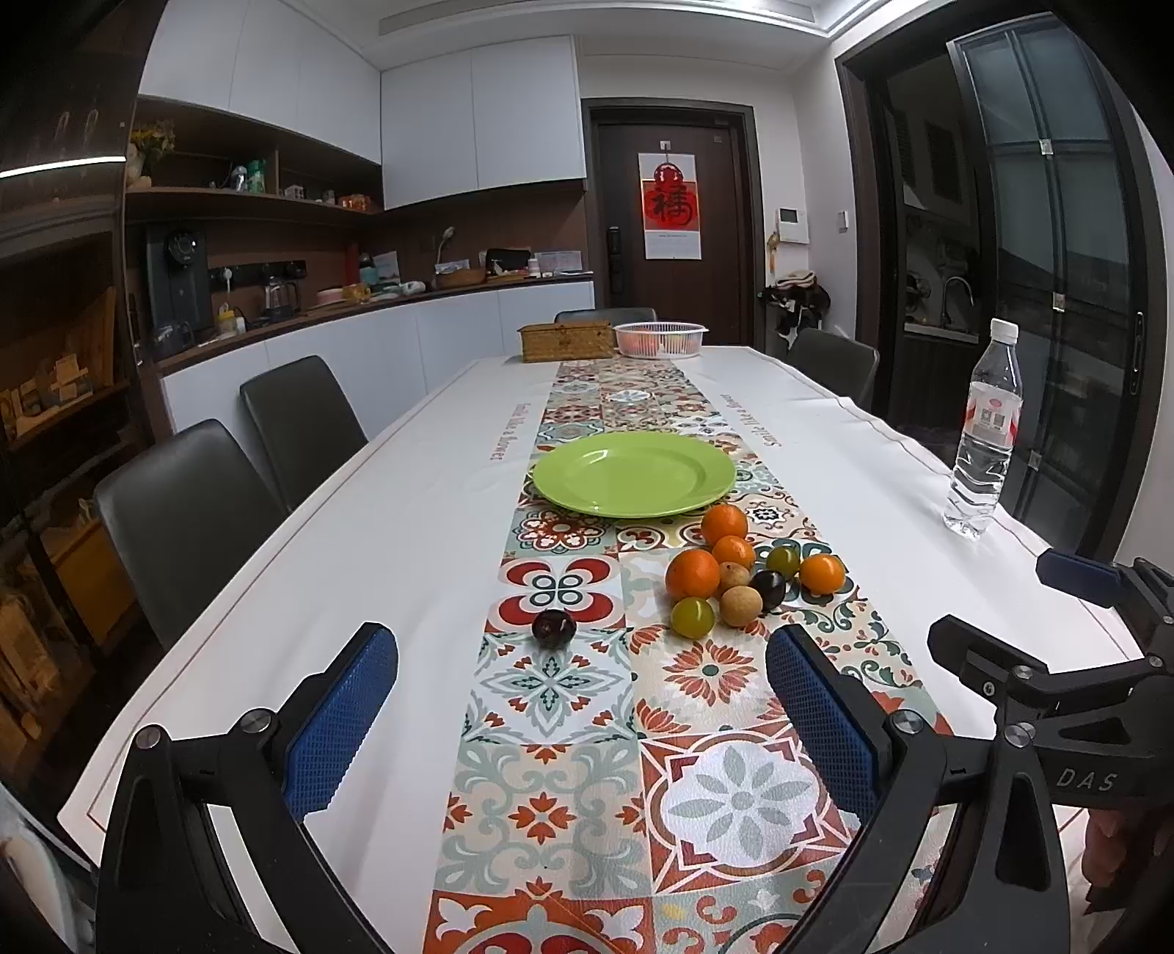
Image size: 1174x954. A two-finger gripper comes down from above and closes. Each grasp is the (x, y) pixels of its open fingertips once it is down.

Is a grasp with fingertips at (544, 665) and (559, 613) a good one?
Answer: Yes

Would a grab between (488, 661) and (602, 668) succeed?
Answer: No

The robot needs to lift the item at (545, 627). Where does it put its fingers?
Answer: [[522, 631], [590, 639]]

